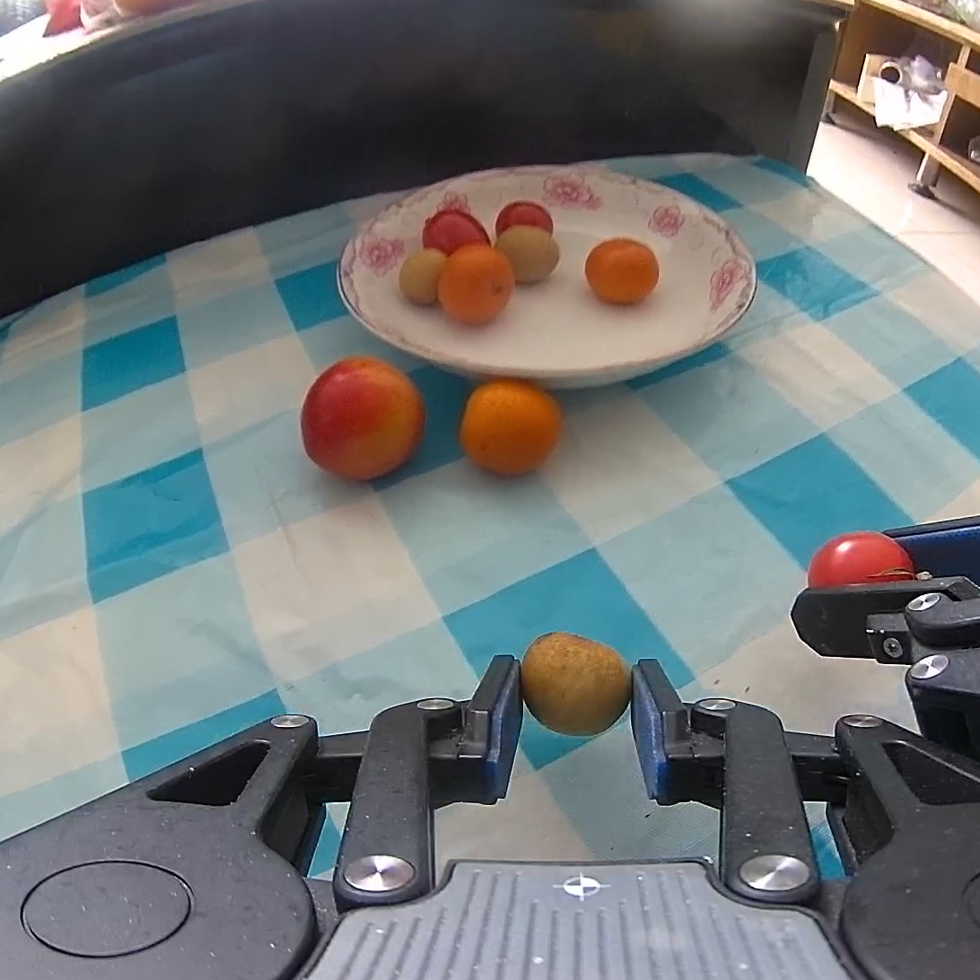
<question>Suppose the tan longan got nudged directly away from the apple. Would it move to the right or left in the image?</question>
<answer>right</answer>
<question>Scanning the image from right to left, is the apple passed before the tan longan?</question>
<answer>no</answer>
<question>Trimming the image from the top edge downward, which of the tan longan or the apple stays visible longer?</question>
<answer>the tan longan</answer>
